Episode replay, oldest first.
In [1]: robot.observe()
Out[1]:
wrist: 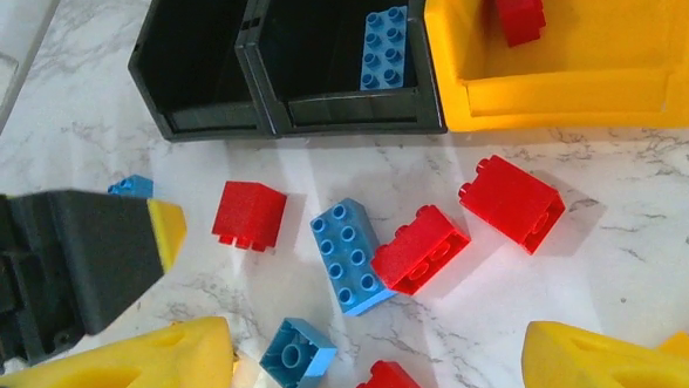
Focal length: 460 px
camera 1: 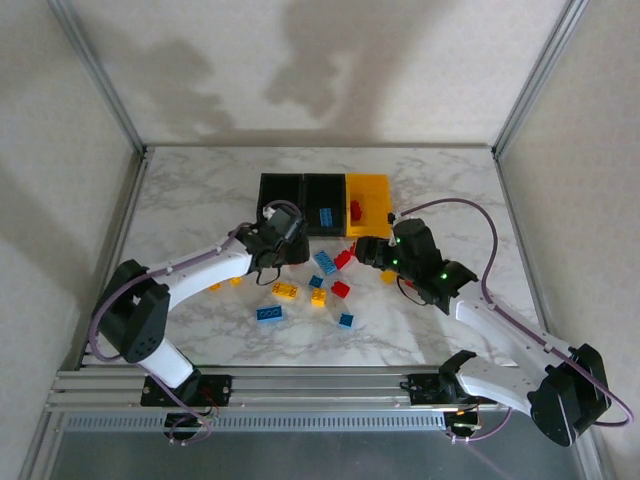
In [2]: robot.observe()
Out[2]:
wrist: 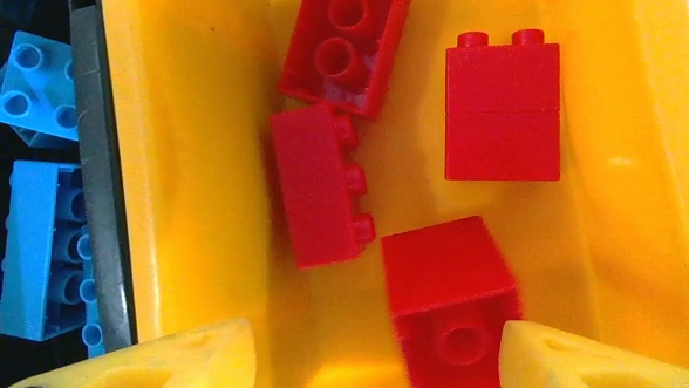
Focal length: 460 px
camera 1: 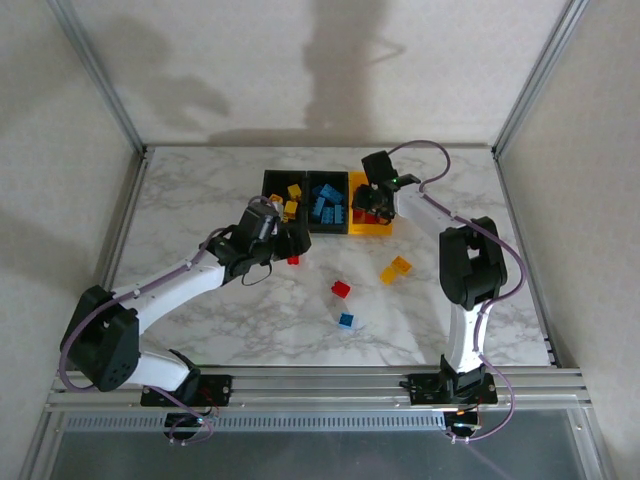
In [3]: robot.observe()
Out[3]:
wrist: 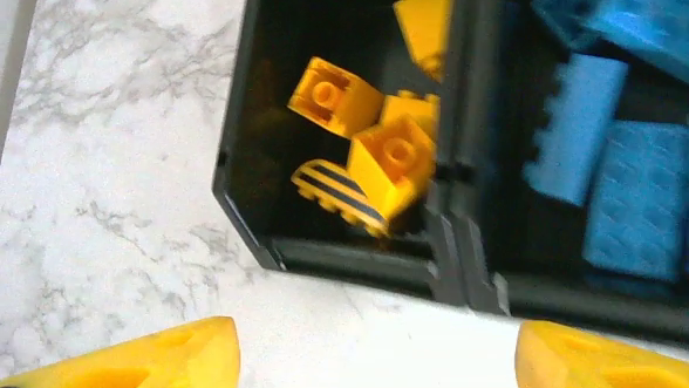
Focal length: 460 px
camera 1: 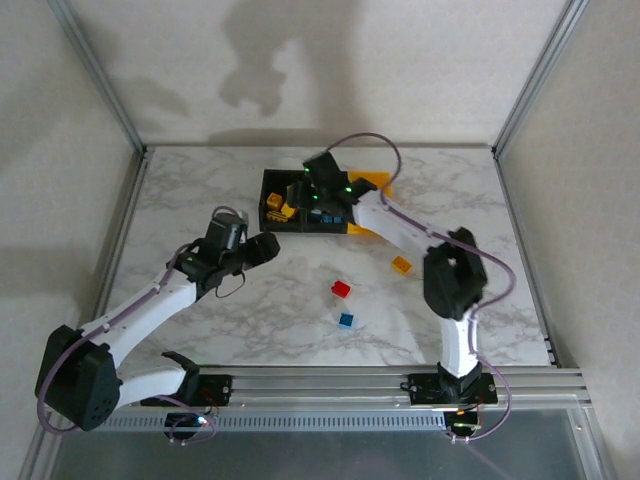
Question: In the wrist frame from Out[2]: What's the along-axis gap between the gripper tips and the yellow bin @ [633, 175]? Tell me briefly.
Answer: Something like 2.1cm.

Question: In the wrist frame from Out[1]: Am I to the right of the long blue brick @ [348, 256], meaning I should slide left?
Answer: Yes.

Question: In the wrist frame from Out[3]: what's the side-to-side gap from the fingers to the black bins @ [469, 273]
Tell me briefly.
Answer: Around 3.7cm right.

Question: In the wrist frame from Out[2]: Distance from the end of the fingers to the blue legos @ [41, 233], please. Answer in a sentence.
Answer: The gap is 13.9cm.

